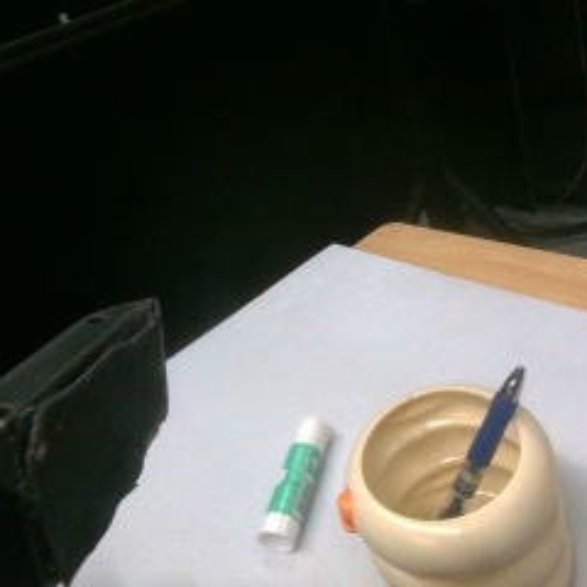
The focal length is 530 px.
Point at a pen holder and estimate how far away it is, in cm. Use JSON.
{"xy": [502, 544], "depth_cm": 22.0}
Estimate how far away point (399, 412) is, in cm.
29.2
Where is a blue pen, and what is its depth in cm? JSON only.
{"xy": [507, 397], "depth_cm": 25.3}
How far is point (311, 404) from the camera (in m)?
0.460
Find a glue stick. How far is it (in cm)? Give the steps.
Pixel: (302, 470)
Edge pixels: (273, 550), (319, 421)
Size in the image = sqrt((319 - 273)^2 + (550 - 421)^2) = 137 px
Physical size: about 9.5 cm
Distance from the camera = focal length * physical size / size in the image = 530 * 9.5 / 137 = 36.8 cm
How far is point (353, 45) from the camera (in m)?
1.405
